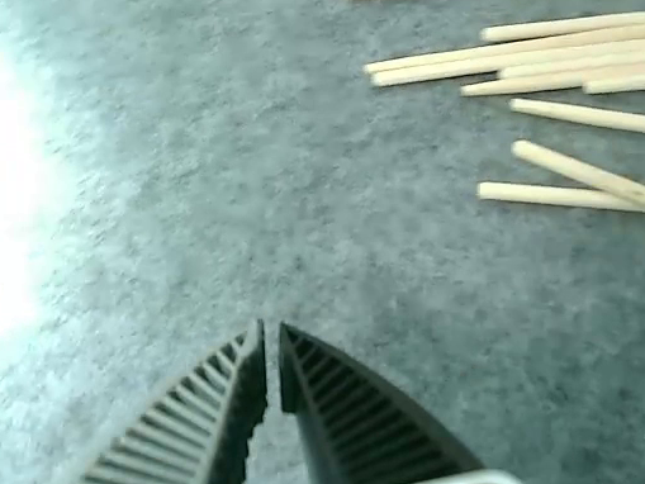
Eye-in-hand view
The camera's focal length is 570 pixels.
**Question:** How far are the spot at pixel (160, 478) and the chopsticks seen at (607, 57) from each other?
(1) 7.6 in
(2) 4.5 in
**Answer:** 1

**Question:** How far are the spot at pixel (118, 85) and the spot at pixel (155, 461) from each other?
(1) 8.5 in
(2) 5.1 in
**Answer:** 1

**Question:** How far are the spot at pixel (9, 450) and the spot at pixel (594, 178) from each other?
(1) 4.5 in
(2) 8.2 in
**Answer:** 2

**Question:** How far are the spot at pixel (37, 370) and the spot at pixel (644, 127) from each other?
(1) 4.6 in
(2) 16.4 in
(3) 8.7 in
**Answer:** 3

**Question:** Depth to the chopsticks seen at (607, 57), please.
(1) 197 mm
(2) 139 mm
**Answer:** 1

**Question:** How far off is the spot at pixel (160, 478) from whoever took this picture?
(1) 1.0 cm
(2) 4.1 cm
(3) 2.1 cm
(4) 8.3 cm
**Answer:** 4

